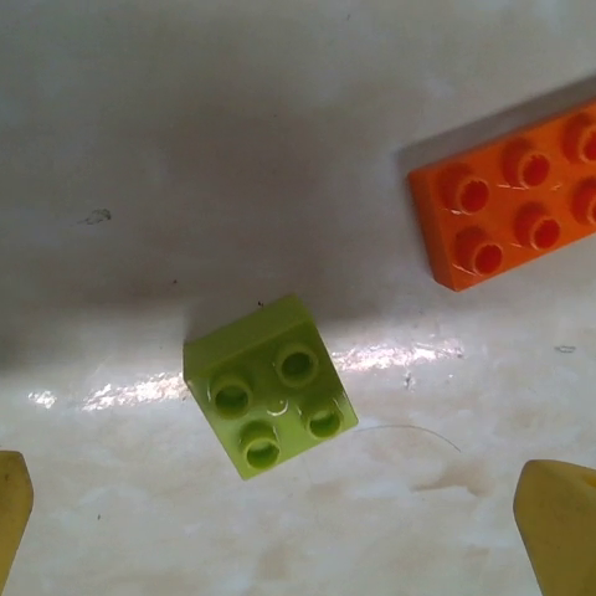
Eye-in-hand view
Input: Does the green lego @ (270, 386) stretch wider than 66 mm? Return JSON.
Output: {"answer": false}
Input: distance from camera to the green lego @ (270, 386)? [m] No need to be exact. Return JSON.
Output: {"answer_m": 0.11}
